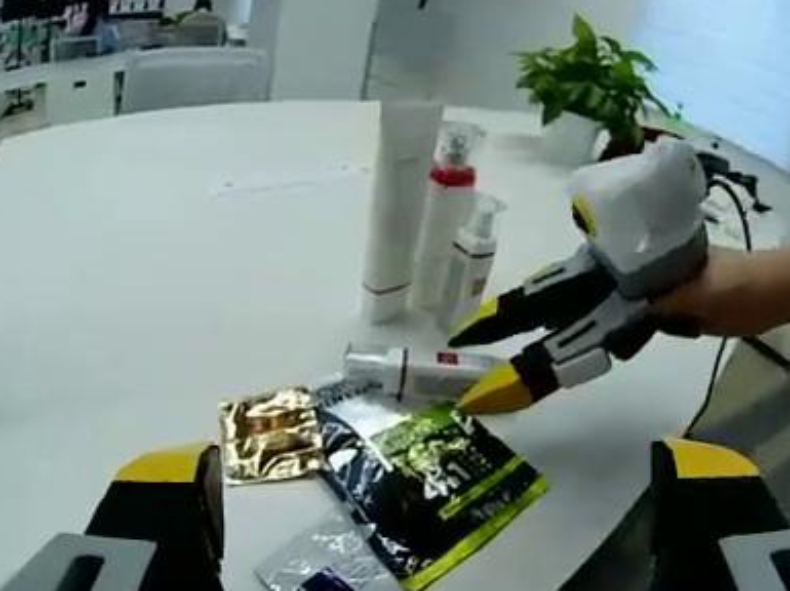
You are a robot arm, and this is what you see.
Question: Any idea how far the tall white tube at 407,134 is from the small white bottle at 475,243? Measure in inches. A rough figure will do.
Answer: 4 inches

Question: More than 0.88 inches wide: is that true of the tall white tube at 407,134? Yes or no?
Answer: yes

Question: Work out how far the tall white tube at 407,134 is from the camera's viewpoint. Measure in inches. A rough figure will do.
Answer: 12 inches from the camera.

